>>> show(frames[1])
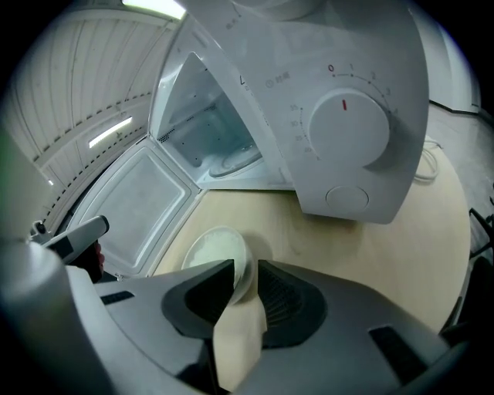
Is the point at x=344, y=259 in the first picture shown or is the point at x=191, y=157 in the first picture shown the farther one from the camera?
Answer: My answer is the point at x=191, y=157 in the first picture shown.
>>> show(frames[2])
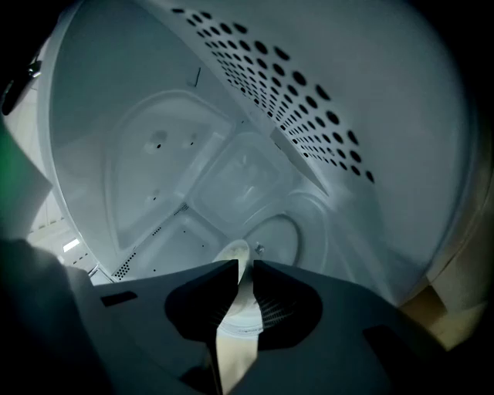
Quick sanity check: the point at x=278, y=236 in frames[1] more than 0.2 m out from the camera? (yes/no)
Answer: No
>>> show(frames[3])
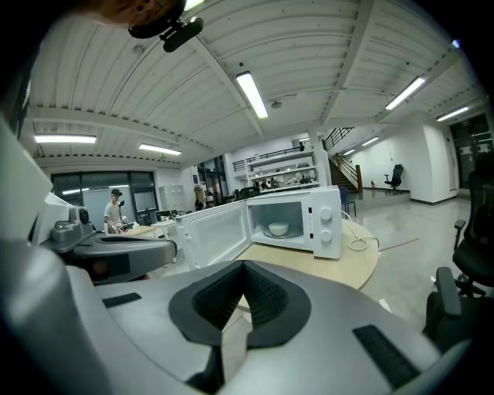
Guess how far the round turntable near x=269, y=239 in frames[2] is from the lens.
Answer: I'd estimate 0.20 m.
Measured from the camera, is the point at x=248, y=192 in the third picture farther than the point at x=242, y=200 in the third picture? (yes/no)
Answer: Yes
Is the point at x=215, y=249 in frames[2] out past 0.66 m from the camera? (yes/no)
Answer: No
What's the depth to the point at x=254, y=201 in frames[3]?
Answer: That's 0.58 m.
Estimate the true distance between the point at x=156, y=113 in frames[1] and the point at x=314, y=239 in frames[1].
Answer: Best guess: 0.34 m.
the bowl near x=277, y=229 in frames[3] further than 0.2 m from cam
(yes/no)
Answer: Yes
